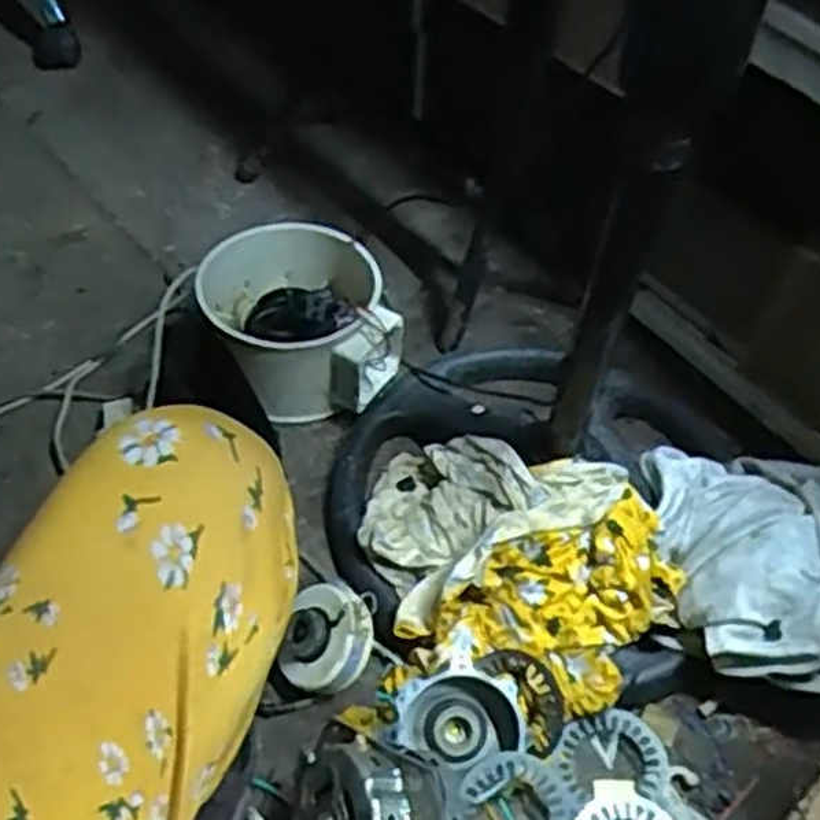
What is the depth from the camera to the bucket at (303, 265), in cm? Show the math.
Opposite edges: (287, 221), (287, 424)
Actual size across the line of sight: about 22.6 cm
Apparent size = 424 - 221 = 203 px
Focal length: about 990 px
Distance from the camera = focal length * actual size / apparent size = 990 * 22.6 / 203 = 110.2 cm
